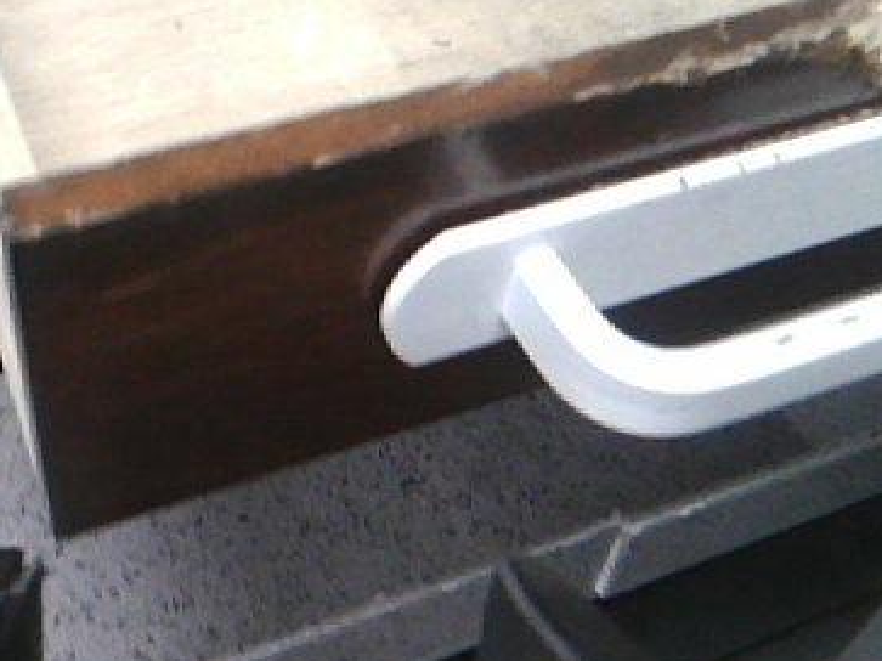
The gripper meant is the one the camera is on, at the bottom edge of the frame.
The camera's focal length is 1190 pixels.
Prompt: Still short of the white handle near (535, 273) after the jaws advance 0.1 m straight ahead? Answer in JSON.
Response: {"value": false}

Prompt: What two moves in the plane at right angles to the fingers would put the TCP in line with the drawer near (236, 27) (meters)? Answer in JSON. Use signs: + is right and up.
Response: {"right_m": -0.005, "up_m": 0.030}

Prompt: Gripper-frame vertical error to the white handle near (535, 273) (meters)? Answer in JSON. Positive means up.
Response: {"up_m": 0.011}

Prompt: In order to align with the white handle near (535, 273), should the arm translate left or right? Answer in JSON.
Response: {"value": "right"}

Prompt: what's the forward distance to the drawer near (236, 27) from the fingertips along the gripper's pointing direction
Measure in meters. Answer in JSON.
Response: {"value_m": 0.206}

